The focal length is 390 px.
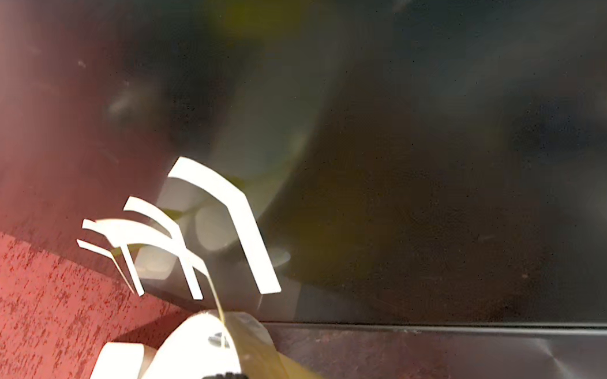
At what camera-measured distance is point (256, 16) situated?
0.316 ft

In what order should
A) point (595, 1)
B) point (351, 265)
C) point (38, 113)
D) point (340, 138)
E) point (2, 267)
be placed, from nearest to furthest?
point (595, 1), point (340, 138), point (38, 113), point (351, 265), point (2, 267)

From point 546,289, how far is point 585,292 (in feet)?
0.04

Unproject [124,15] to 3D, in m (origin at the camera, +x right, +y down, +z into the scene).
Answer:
(-0.051, -0.046, 0.101)

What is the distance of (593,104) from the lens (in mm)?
107

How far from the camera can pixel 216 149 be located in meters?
0.15

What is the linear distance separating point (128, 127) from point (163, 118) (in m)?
0.02

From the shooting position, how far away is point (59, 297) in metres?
0.67

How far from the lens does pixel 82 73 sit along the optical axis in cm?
12.5

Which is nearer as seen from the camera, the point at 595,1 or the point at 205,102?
the point at 595,1

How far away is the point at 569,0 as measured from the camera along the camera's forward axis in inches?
3.37

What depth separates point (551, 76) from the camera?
10.1 centimetres

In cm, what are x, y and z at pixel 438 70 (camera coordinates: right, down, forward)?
(3.1, -2.7, 10.4)

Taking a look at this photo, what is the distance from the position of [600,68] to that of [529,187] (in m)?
0.05

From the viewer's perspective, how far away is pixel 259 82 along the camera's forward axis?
0.381ft

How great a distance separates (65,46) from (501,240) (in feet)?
0.57

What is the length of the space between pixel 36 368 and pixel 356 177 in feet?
2.47

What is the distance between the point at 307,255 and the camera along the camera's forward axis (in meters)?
0.23

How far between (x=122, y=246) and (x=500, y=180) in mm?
271

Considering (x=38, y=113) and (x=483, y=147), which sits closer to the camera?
(x=483, y=147)

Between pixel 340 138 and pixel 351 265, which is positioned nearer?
pixel 340 138

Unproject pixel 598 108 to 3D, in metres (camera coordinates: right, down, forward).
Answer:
(0.066, -0.018, 0.108)

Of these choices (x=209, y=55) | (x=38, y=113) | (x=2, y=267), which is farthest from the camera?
(x=2, y=267)
